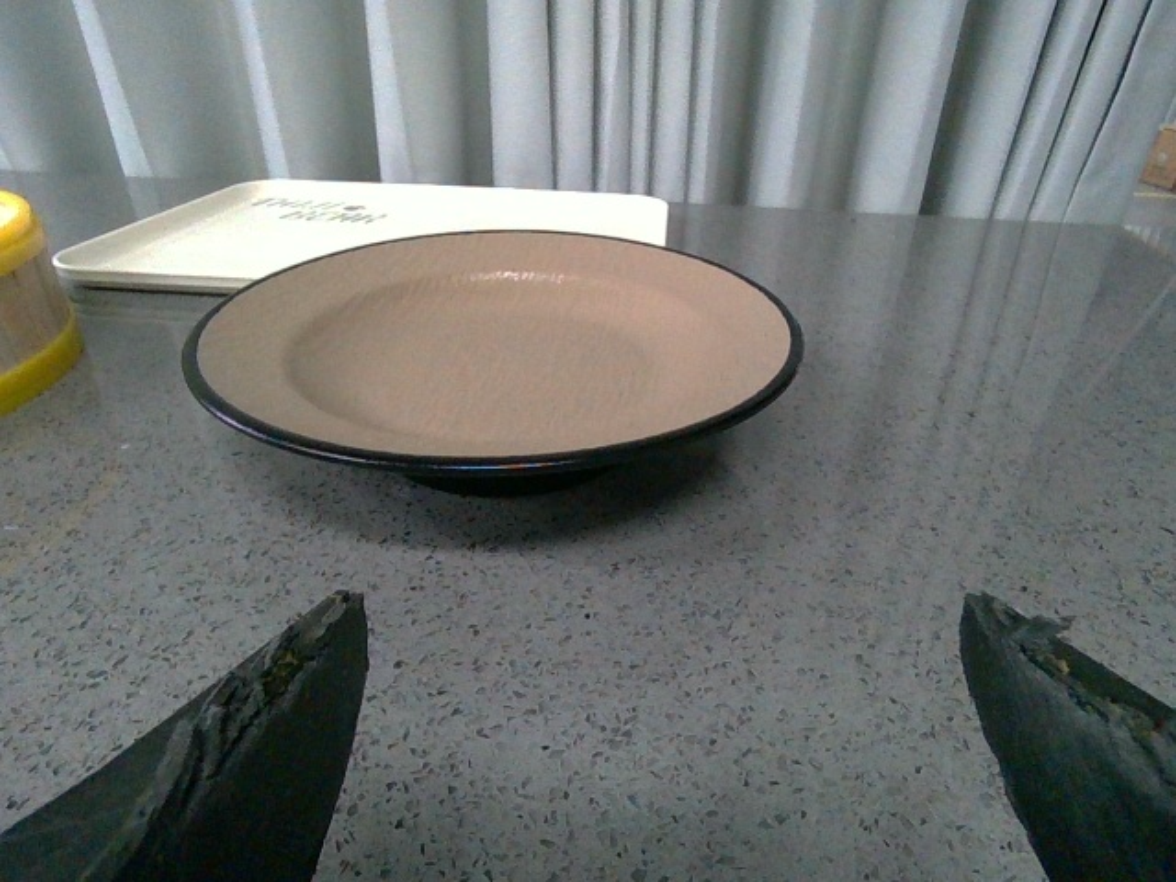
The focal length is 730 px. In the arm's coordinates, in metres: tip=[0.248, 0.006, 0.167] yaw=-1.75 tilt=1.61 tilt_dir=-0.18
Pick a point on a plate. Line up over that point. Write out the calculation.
Plate: at (493, 351)
Going straight down, the gripper lands: below the image
Error right in the image ~ -0.051 m
Error up in the image ~ 0.226 m
Image right, in the arm's axes = (cos(yaw), sin(yaw)) = (cos(-1.75), sin(-1.75)) = (-0.178, -0.984)
Image up, in the arm's axes = (-sin(yaw), cos(yaw)) = (0.984, -0.178)
Move = error right * image right + error up * image up = -0.051 * (-0.178, -0.984) + 0.226 * (0.984, -0.178) = (0.231, 0.010) m
Target = tip + move = (0.248, 0.006) + (0.231, 0.010) = (0.479, 0.016) m
Distance to move = sqrt(0.231**2 + 0.010**2) = 0.231 m
Lined up already (within 0.02 m)? 0.231 >= 0.02, so no
